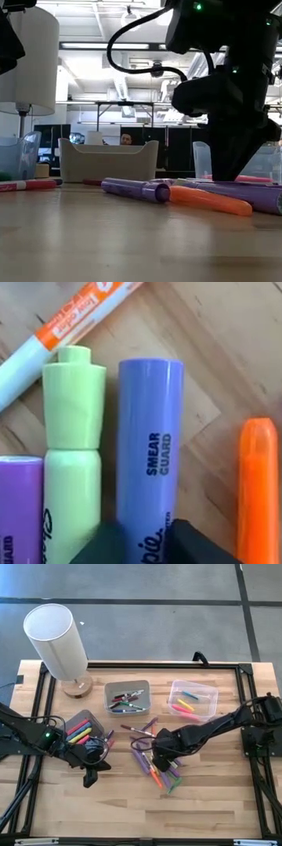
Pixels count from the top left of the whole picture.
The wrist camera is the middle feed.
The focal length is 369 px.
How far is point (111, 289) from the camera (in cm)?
8.5
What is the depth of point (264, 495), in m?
0.089
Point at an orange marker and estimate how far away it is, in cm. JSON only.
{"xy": [256, 495], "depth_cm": 9.0}
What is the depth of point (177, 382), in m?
0.081
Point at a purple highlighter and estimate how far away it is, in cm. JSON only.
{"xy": [148, 450], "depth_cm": 8.2}
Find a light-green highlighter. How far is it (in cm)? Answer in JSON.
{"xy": [72, 461], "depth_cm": 8.0}
